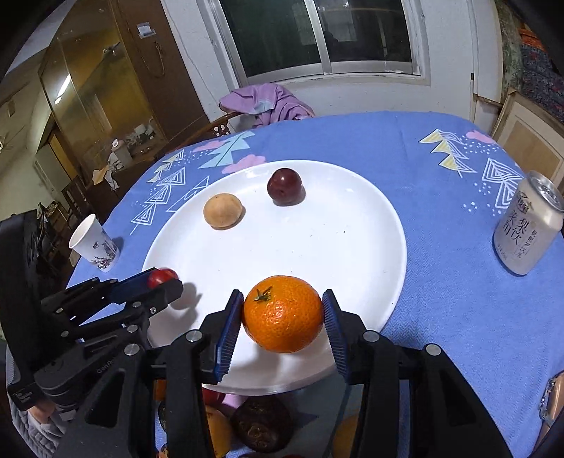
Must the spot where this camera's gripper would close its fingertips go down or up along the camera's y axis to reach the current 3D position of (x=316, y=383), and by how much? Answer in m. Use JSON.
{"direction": "down", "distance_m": 0.067}

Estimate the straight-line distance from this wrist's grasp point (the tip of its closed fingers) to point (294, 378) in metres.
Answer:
0.049

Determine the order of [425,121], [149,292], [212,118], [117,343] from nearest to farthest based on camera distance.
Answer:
[117,343]
[149,292]
[425,121]
[212,118]

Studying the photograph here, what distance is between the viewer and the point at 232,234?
9.51 inches

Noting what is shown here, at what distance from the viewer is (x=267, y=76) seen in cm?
107.3

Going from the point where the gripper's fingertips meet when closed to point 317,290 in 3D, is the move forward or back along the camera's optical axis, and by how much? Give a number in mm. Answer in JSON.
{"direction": "forward", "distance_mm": 45}

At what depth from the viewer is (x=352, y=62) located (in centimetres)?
87.3

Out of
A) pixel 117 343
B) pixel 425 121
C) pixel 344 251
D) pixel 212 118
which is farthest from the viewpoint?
pixel 212 118

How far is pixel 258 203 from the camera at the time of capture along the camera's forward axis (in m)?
0.265

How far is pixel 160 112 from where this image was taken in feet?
2.831

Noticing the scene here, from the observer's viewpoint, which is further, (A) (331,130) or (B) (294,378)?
(A) (331,130)

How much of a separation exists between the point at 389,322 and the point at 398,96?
1242 mm

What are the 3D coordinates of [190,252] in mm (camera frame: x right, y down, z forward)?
(-109, 15, 239)

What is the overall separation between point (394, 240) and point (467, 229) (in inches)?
4.45

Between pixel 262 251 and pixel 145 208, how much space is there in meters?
0.317

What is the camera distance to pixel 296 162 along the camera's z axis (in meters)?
0.256

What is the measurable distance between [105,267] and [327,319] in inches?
14.36

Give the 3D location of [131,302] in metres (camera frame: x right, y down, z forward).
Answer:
(-0.107, 0.044, 0.121)

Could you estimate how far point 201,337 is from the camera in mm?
74

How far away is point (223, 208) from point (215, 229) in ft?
0.112

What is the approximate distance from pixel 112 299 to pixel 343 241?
21.6cm

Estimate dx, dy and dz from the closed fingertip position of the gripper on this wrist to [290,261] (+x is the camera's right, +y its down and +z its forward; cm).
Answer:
(0.5, -1.7, 7.1)

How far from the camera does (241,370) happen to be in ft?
0.440

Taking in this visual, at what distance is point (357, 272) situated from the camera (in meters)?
0.173

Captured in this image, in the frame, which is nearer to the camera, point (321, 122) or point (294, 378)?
point (294, 378)

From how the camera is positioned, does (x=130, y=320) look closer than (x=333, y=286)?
Yes

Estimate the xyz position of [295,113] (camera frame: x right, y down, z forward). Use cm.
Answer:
(4.7, -49.7, 74.5)
